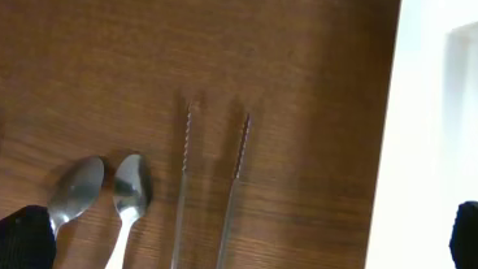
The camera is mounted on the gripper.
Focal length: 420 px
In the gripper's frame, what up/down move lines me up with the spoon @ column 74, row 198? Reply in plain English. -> Shift 11.2 centimetres down.
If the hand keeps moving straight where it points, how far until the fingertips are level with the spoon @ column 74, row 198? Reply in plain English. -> It's 13.3 centimetres.
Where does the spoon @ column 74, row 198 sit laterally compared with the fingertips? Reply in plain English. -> Approximately 11.4 centimetres left.
